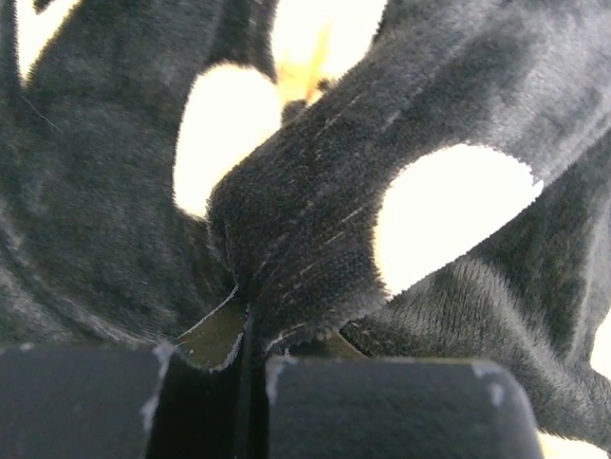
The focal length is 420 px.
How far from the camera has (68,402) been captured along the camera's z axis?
30 millimetres

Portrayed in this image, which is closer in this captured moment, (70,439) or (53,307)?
(70,439)

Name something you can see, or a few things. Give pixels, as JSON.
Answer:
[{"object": "pillowcase", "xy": [304, 276]}]

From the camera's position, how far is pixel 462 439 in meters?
0.030

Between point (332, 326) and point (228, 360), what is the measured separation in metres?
0.030

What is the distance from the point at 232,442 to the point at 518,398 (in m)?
0.044

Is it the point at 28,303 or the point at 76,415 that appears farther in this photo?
the point at 28,303

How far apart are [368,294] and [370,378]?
61mm

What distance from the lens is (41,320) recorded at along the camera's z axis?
0.149 metres

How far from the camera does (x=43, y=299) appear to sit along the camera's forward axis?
0.150 m

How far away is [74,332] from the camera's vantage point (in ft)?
0.485

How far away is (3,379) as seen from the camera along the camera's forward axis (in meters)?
0.031

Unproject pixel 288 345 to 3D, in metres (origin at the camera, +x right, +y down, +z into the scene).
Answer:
(-0.003, 0.022, 0.080)

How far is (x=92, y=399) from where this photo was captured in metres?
0.031

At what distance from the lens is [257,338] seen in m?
0.084

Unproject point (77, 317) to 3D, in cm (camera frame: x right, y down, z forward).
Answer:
(-8.3, 3.2, 14.8)

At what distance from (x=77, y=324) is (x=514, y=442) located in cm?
15.5

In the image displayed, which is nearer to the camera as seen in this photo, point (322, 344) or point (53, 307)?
point (322, 344)
